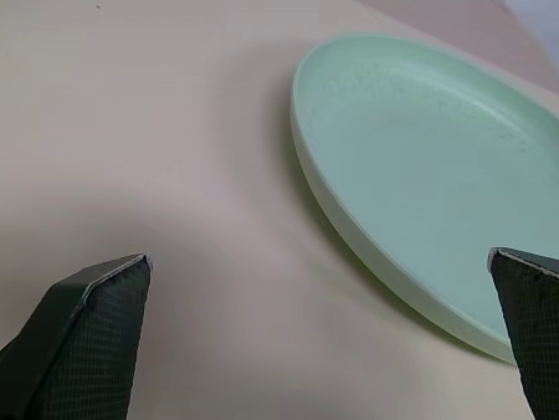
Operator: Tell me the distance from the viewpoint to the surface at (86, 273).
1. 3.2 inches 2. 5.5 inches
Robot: 1. 3.2 inches
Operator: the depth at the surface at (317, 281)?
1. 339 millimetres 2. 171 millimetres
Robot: 2. 171 millimetres
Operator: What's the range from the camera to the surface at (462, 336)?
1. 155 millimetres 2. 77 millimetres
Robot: 1. 155 millimetres
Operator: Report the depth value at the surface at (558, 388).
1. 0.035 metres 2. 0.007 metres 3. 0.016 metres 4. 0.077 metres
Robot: 4. 0.077 metres
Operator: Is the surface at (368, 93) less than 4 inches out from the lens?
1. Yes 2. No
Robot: 2. No
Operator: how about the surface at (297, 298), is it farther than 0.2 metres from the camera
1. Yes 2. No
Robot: 2. No
